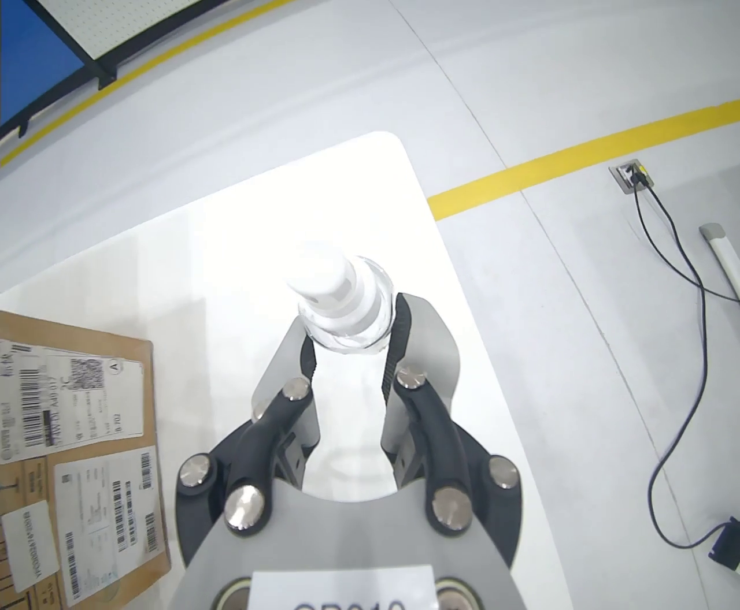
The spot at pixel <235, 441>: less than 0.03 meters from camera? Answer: no
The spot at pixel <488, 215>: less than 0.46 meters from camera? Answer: no
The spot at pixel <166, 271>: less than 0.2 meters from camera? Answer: no
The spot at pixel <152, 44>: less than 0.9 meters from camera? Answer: no
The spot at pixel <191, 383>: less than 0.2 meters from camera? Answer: no
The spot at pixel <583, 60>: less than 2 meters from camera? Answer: yes
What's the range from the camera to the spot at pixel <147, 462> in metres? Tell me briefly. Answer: 0.255 meters, roughly.
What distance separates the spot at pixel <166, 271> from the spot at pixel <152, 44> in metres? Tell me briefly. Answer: That's roughly 2.259 meters.
